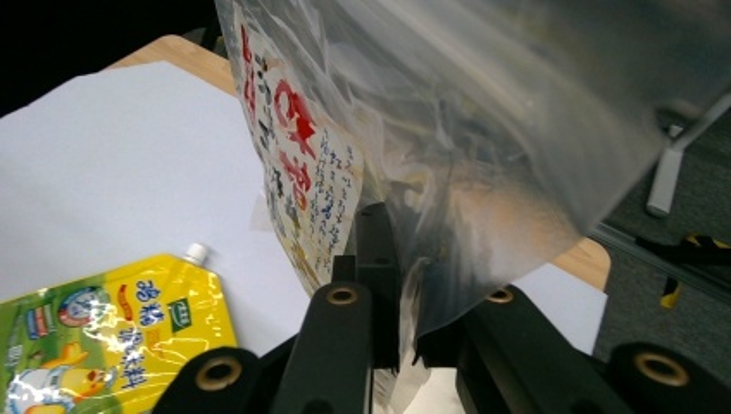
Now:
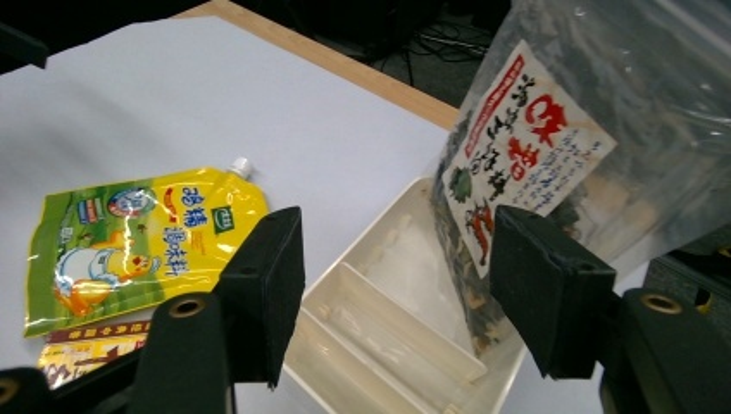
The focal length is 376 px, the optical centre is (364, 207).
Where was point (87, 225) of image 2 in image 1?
[36, 340]
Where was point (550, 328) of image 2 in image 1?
on the gripper
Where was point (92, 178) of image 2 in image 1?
[40, 278]
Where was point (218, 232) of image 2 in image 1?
[175, 330]
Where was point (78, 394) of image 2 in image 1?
on the gripper
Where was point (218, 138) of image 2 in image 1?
[172, 215]
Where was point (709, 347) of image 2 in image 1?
on the gripper
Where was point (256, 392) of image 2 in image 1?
out of view
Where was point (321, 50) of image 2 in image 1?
hidden
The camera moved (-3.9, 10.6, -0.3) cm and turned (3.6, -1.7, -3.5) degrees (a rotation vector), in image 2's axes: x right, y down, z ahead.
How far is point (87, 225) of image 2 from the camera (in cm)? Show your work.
Match in image 1: (36, 340)
Lens distortion: small
Corrected for the turn = (36, 340) rotated by (-3.6, 1.7, 3.5) degrees = (40, 343)
Disparity in y = 343 - 225 = 118 px
Pixels from centre = 343 - 207 = 136 px
Depth = (focal length * move down - pixels from centre * move ahead) / disparity = (376 * 10.6 - 136 * (-0.3)) / 118 = (3985.6 - (-40.8)) / 118 = 4026.4 / 118 = 34.1 cm
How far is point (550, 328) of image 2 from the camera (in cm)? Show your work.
Match in image 1: it moves with the camera, so can't triangulate
Depth by eye ~ 7.3 cm
